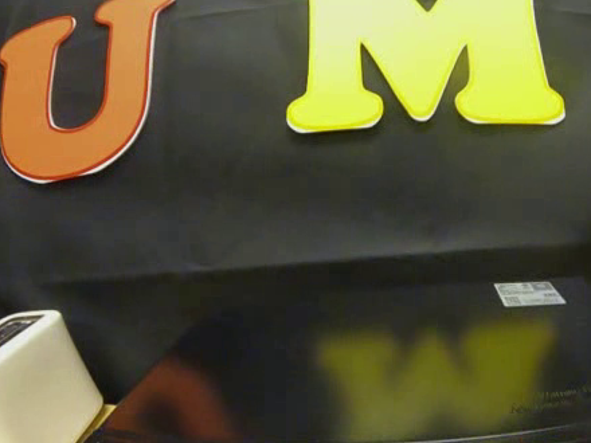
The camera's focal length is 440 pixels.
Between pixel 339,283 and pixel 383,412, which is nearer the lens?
pixel 383,412
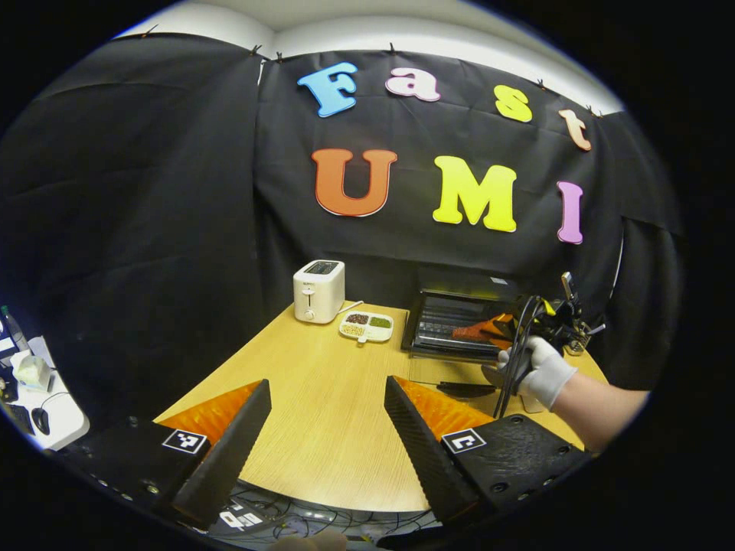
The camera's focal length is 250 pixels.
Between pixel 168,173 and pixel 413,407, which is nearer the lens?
pixel 413,407
